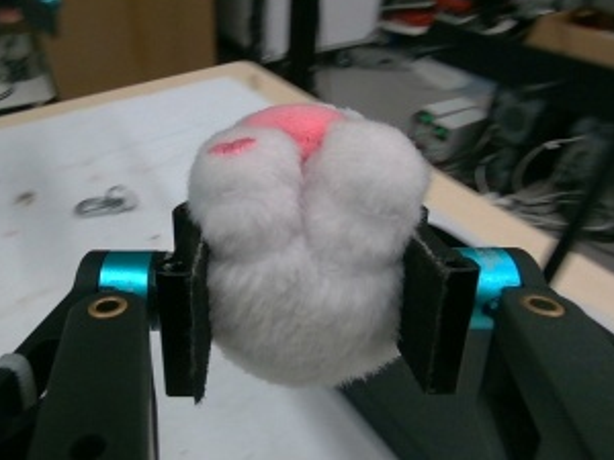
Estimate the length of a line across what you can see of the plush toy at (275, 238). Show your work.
Physical size ≈ 3.7 cm
Edge pixels: (197, 224), (399, 262)
Size in pixels = sqrt((399 - 197)^2 + (262 - 224)^2) = 206 px
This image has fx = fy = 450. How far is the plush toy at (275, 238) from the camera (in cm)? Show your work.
Distance from the camera = focal length * physical size / size in pixels = 450 * 3.7 / 206 = 8.1 cm
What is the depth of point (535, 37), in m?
2.23
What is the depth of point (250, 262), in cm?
7.6
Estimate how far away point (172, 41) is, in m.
1.98
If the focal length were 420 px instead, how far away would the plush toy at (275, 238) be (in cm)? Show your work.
Distance from the camera = focal length * physical size / size in pixels = 420 * 3.7 / 206 = 7.5 cm
